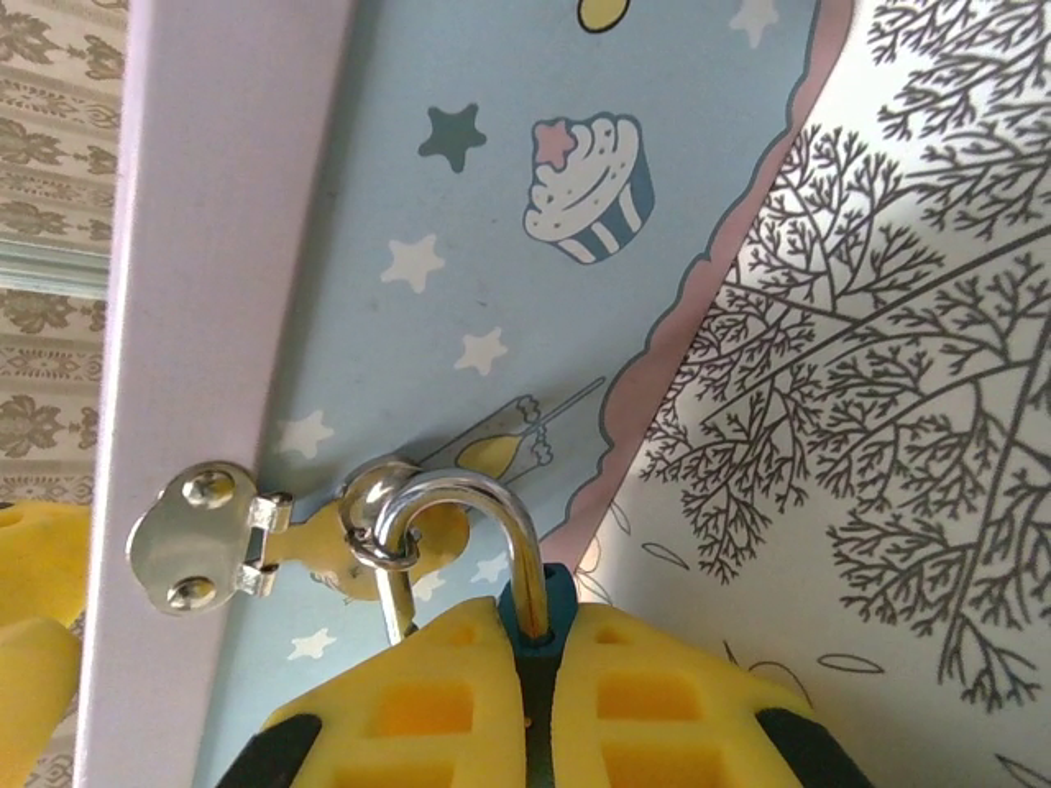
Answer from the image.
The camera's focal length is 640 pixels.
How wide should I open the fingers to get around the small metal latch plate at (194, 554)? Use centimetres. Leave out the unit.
1.7
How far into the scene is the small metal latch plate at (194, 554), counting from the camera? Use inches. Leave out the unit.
3.1
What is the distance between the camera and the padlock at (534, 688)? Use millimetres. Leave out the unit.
84
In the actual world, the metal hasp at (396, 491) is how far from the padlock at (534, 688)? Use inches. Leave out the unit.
1.2
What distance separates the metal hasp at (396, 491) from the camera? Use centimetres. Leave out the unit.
8.4
